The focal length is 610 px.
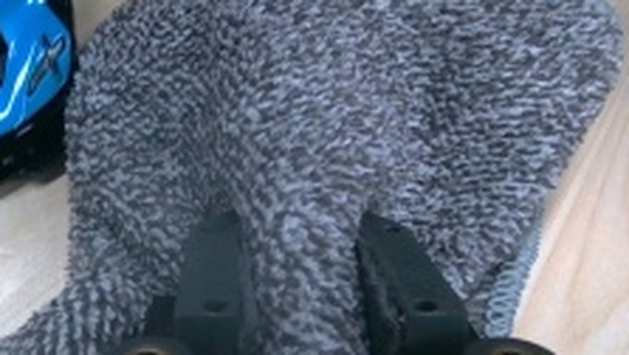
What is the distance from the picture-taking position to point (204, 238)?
0.088 meters

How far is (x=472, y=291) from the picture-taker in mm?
114

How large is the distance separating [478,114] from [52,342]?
0.089 meters

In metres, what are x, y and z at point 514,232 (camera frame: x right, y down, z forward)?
(0.038, 0.011, 0.122)

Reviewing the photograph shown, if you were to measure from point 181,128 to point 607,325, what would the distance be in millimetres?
114

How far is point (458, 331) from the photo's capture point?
7.4 cm

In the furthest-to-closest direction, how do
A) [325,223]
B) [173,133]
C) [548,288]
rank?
[548,288] → [173,133] → [325,223]

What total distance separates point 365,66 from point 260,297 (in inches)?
2.24

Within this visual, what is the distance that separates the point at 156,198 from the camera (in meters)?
0.107

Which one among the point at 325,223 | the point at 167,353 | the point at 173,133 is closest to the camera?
the point at 167,353

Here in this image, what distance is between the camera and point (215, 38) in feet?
0.426

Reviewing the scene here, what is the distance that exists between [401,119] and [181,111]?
4.2cm

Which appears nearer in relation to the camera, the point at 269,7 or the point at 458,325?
the point at 458,325

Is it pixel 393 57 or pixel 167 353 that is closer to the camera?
pixel 167 353

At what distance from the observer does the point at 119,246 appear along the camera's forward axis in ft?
0.340

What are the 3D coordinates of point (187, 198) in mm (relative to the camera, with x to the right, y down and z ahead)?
(-23, 4, 106)

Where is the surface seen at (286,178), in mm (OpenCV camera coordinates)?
(-5, 0, 97)

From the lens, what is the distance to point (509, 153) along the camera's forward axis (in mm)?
124

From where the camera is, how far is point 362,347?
8.2 cm

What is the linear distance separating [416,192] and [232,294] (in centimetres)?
4.8

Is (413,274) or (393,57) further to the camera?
(393,57)

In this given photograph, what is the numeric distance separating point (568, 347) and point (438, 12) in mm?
83

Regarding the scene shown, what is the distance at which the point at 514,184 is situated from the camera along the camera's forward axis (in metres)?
0.122
